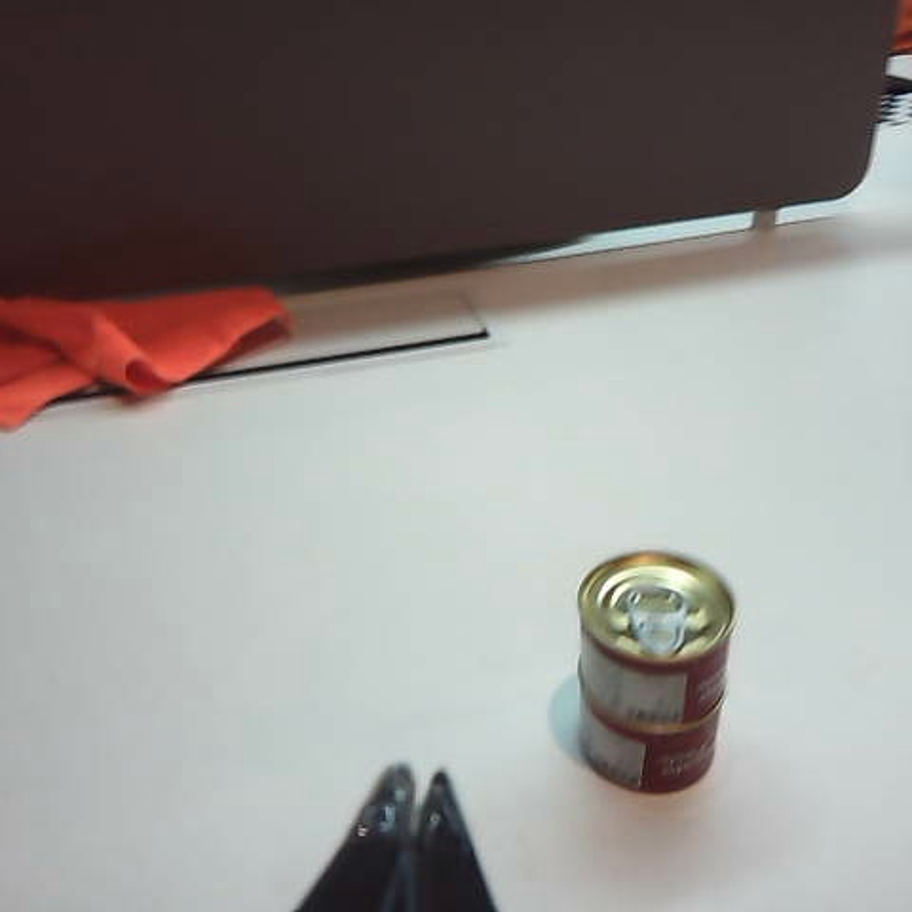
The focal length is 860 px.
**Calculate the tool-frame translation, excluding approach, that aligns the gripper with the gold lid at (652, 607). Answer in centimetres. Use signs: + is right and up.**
[6.0, -11.4]

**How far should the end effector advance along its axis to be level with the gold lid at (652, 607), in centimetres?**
17.6

